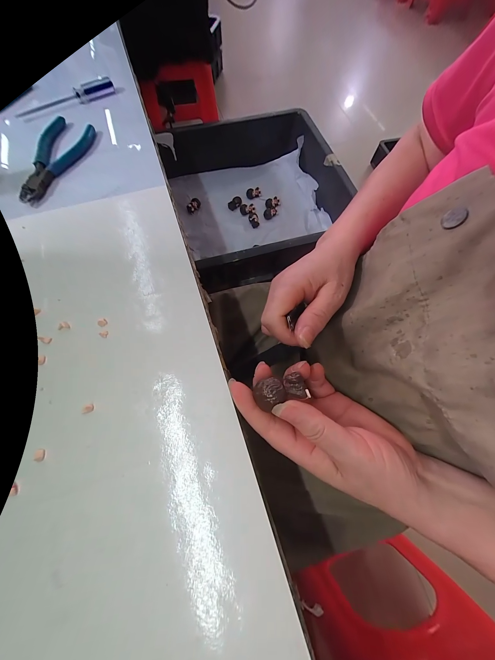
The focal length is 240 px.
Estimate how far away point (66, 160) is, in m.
0.26
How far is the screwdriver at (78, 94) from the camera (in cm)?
30.2
